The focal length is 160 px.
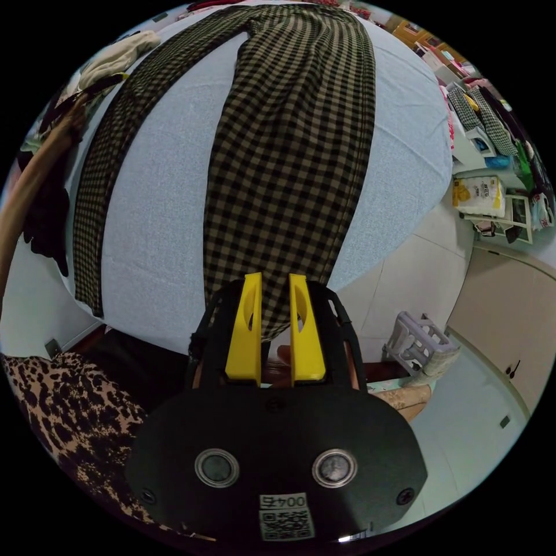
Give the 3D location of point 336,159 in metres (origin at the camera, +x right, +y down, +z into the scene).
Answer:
(0.081, -0.171, 0.179)

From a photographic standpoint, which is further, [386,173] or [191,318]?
[191,318]

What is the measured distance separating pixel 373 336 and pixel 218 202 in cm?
182.4

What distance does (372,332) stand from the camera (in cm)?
147.6

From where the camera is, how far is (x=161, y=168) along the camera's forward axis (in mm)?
187

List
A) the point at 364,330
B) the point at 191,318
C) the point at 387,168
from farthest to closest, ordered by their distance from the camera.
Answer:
the point at 364,330 > the point at 191,318 > the point at 387,168

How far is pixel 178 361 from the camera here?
0.34 m

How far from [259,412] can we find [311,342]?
0.04 meters

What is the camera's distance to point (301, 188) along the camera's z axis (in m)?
0.20

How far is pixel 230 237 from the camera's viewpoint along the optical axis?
22.6cm

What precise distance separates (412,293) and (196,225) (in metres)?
1.90

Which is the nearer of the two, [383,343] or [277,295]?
[277,295]

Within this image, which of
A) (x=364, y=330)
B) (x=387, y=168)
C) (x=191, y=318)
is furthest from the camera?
(x=364, y=330)

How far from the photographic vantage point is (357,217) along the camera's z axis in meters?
0.21

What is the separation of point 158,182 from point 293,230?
24.0cm

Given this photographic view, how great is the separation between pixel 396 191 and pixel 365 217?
76 mm

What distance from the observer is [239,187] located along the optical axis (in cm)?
20.0

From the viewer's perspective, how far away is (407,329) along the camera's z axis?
127.6 cm

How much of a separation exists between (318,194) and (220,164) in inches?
5.73

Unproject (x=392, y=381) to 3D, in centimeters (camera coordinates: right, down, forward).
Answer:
(105.7, 92.0, 111.3)

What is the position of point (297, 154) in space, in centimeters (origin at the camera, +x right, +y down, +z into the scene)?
(2.6, -17.4, 18.1)

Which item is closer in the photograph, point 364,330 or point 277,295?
point 277,295

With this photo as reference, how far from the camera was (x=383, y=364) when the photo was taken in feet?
5.04
